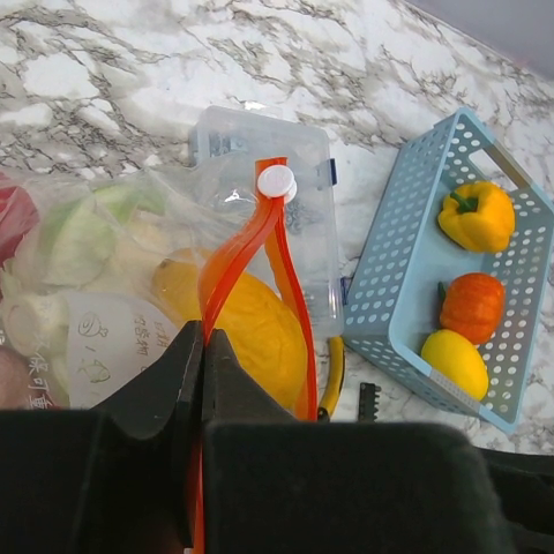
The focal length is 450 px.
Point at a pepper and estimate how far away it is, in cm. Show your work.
Pixel: (477, 216)
Edge pixels: (465, 249), (491, 183)
Span in pixels = sqrt((491 - 465)**2 + (249 - 183)**2) = 71 px
Real span ~ 8.3 cm
Distance = focal length * real span / span in pixels = 450 * 8.3 / 71 = 52.6 cm
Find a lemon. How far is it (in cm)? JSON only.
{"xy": [454, 360], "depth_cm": 47.7}
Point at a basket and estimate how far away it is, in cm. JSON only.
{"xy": [391, 271], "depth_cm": 43.6}
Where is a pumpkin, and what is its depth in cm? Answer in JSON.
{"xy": [472, 306], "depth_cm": 49.3}
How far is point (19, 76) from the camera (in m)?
0.350
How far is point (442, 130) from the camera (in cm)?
49.5
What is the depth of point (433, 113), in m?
0.600
